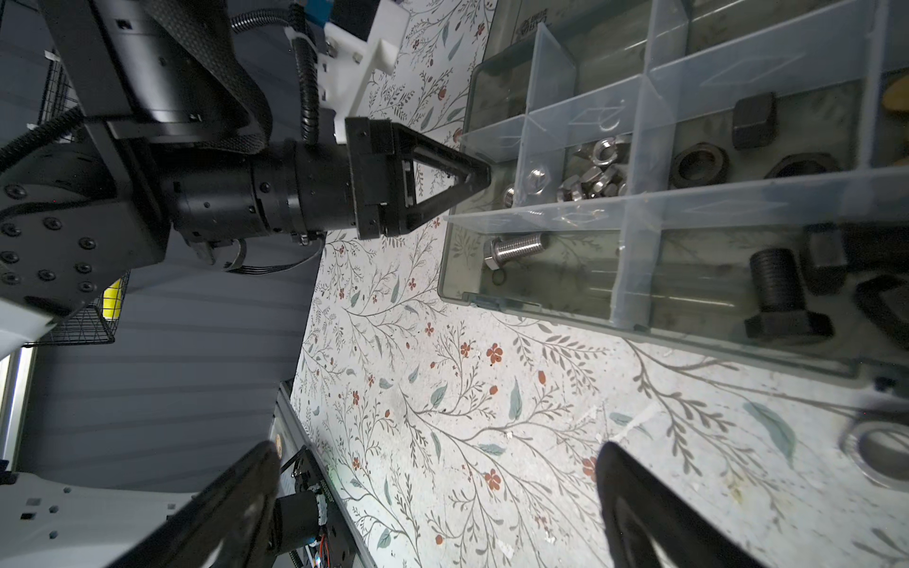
Operator: Which way, leftward or rightward in the camera's view, must the silver bolt at pixel (516, 246) be slid to knock into the black bolt at pixel (781, 295)?
Robot: Rightward
Operator: Seen from the wrist camera, if the arm fetches the silver bolt at pixel (516, 246) and brings it back to the gripper's starting point, is the trip out a move to the left?
Robot: No
Operator: To get the black bolt at pixel (781, 295) farther from the gripper, should someone slide it right or left in the camera image?
Robot: Right
